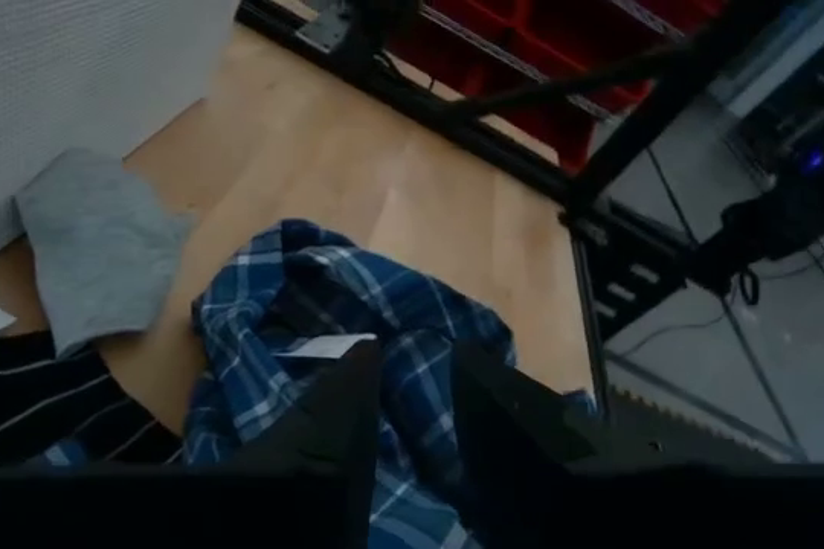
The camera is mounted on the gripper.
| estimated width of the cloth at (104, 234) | 3.7 inches |
